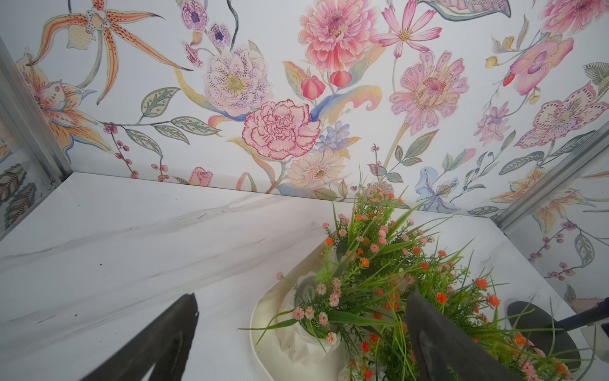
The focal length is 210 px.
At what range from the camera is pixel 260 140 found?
1.468ft

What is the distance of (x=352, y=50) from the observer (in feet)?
1.173

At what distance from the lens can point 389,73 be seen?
15.14 inches

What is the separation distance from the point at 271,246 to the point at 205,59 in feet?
1.082

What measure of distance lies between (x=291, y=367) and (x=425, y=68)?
1.648 ft

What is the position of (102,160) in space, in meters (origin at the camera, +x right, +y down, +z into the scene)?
(-0.421, -0.050, 0.450)

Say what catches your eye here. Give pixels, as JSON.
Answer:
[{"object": "sprigs", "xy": [378, 264]}]

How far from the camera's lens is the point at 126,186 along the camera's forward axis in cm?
44.3

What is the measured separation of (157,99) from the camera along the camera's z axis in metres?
0.384

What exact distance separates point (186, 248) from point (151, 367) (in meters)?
0.351

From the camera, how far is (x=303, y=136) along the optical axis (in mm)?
447

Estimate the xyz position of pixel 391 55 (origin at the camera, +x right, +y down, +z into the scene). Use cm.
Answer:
(15.4, -21.0, 36.8)

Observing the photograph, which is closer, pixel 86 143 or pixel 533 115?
pixel 86 143

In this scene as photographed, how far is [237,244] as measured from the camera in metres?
0.406

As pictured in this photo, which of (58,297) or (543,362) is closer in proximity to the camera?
(543,362)

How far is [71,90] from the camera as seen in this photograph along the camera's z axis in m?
0.364

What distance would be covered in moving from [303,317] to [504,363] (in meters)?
0.222

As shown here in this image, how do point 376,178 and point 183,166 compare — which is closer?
point 183,166
